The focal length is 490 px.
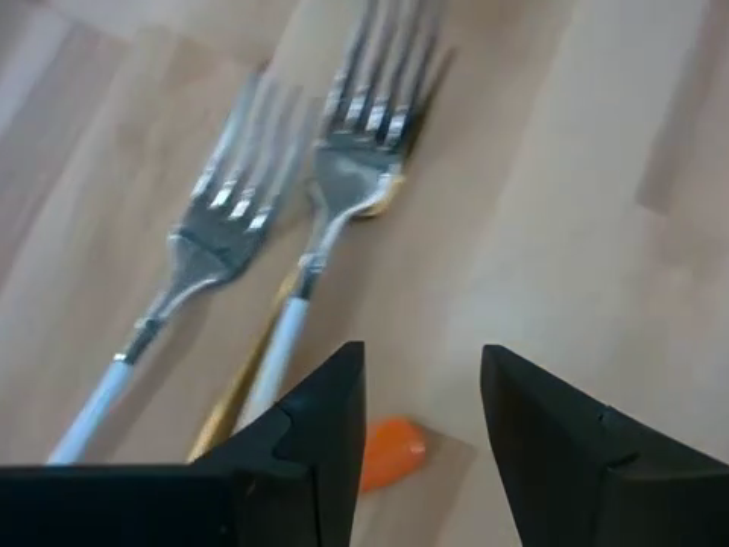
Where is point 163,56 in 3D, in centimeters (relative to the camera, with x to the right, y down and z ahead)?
(-6.6, -7.1, 16.3)

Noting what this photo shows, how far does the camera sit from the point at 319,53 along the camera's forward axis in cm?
16.6

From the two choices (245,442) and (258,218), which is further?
(258,218)

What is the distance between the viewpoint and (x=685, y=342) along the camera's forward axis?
16.0cm

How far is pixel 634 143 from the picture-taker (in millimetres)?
167

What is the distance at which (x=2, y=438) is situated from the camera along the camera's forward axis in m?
0.148

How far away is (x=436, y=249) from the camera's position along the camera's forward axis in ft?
0.525

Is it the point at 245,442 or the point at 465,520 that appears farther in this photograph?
the point at 465,520

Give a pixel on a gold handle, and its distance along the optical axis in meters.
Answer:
(234, 398), 0.151 meters

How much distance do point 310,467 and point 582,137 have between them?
0.153 meters

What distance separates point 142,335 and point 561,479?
0.128 meters

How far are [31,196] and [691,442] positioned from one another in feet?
0.745

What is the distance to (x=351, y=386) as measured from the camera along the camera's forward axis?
0.268ft

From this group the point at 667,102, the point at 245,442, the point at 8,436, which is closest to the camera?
the point at 245,442

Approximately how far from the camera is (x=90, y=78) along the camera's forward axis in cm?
16.2

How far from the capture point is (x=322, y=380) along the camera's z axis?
0.084 meters

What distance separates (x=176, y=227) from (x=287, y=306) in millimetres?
43

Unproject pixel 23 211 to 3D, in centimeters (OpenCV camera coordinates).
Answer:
(-10.6, -1.9, 15.6)
